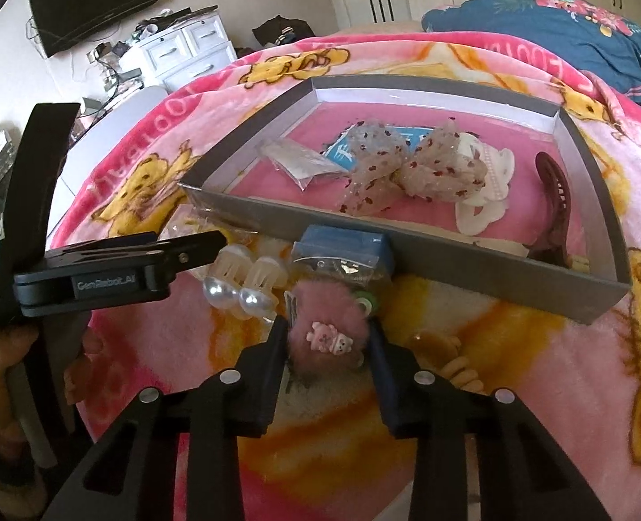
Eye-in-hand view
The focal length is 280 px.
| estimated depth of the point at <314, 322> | 10.4 cm. |
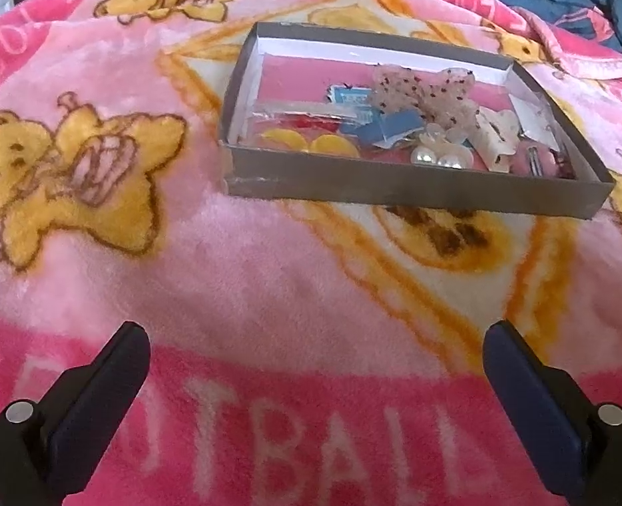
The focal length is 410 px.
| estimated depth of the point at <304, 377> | 18.6 cm. |
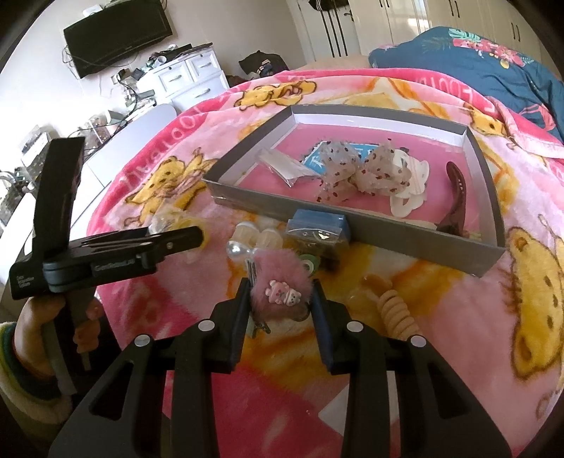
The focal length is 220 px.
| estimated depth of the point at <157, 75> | 90.3 cm. |
